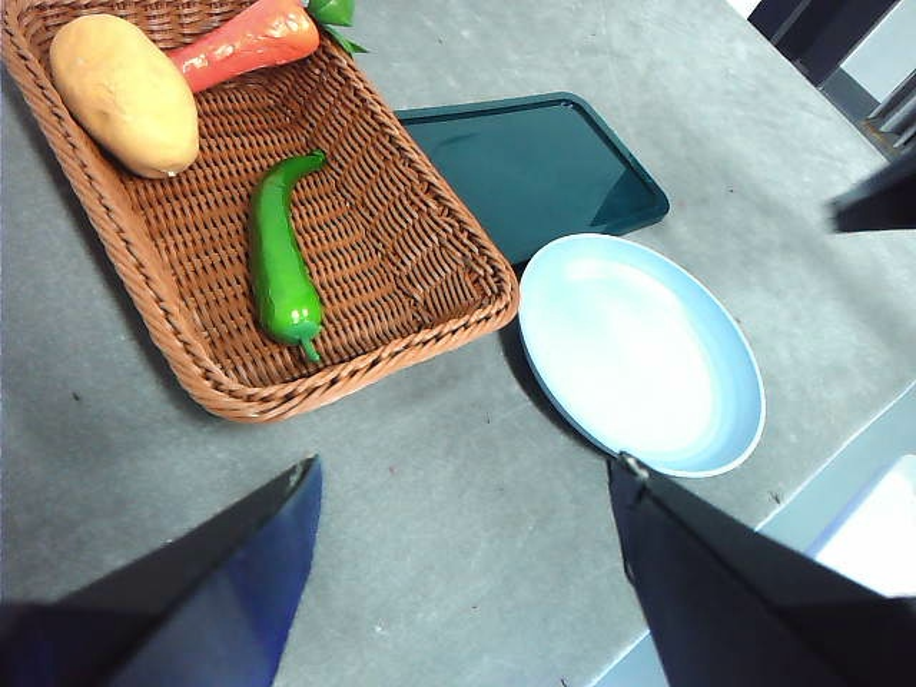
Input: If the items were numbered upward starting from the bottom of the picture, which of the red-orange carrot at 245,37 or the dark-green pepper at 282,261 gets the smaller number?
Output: the dark-green pepper
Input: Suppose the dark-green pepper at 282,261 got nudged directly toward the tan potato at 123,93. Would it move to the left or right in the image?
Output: left
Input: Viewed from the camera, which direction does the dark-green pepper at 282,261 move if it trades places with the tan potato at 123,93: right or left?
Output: left
